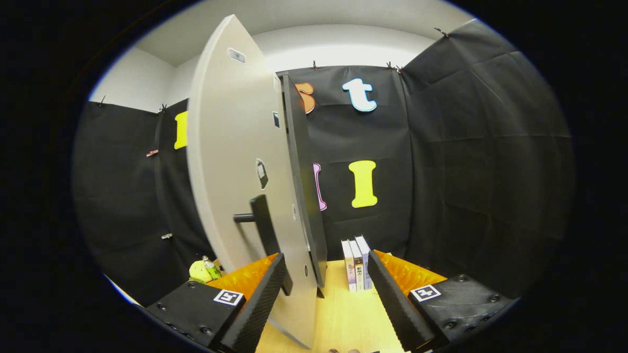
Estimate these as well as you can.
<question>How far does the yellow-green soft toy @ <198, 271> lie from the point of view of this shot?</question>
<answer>0.618 m</answer>
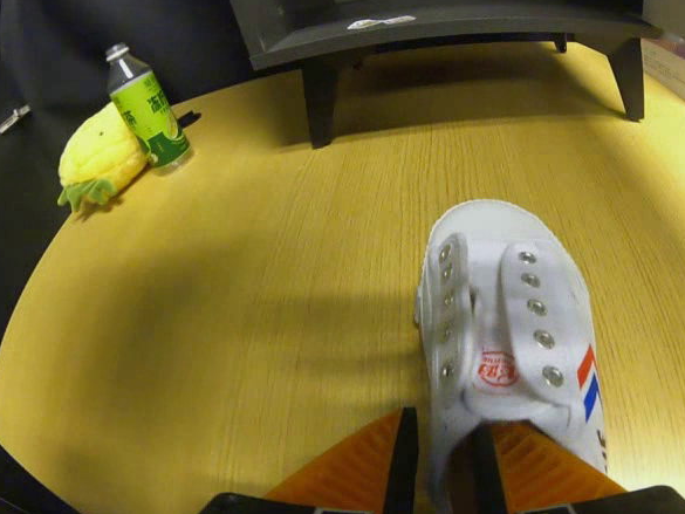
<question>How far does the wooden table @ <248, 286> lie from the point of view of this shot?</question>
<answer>0.288 m</answer>
